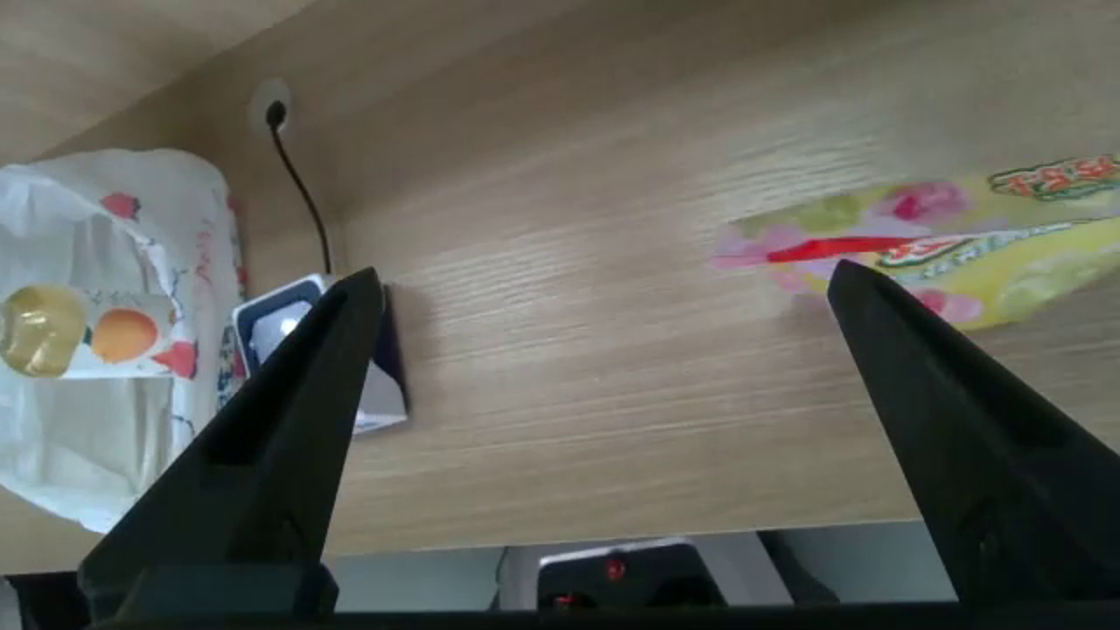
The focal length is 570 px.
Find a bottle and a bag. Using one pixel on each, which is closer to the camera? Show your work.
Bottle: pixel (79, 333), depth ≈ 40.1 cm
Bag: pixel (1036, 244), depth ≈ 20.5 cm
Depths: 20.5 < 40.1
Answer: bag
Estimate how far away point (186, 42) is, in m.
0.536
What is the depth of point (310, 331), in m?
0.096
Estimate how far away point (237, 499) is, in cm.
6.8
